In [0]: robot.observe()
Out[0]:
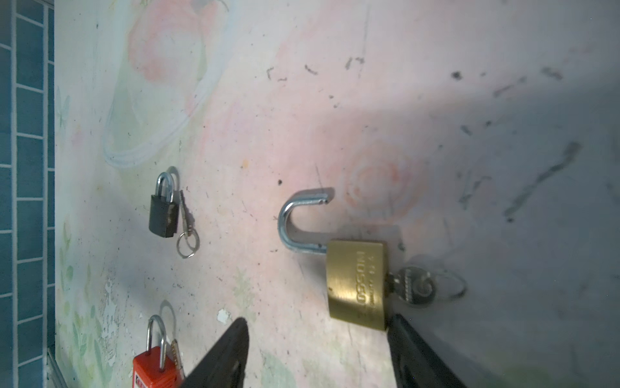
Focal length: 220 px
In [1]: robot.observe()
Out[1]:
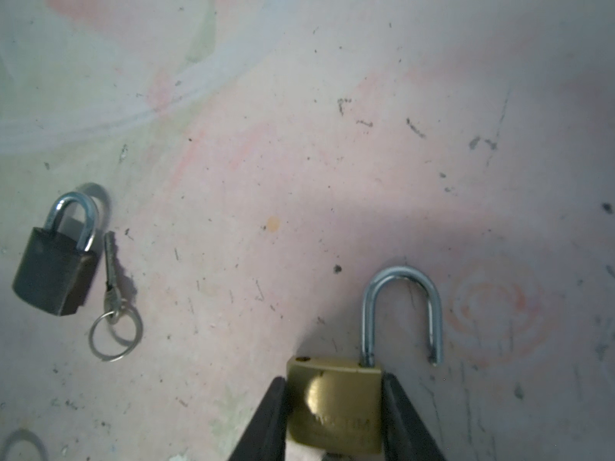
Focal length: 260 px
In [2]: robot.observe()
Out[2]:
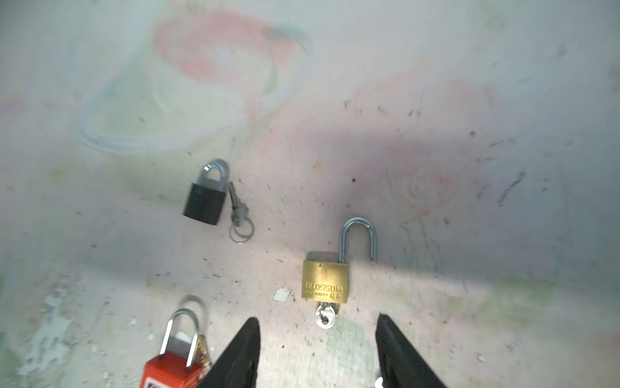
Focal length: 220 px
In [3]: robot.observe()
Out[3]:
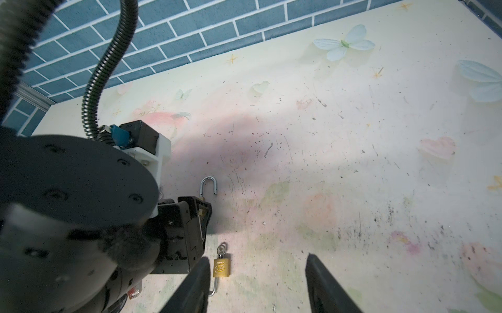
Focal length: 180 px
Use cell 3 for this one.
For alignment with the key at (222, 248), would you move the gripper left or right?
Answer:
left
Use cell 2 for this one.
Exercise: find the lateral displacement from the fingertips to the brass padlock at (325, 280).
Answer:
right: 0.9 cm
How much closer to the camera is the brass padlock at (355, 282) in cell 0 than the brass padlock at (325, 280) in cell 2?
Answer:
7.0 cm
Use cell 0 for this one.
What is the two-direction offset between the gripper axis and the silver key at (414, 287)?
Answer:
right: 4.3 cm, up: 1.7 cm
